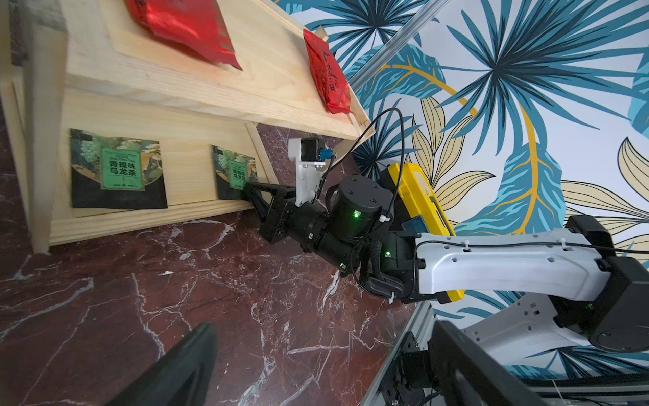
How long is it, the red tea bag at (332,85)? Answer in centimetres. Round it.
11
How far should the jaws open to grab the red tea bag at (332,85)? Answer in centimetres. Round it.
4
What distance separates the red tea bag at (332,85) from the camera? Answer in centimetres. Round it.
27
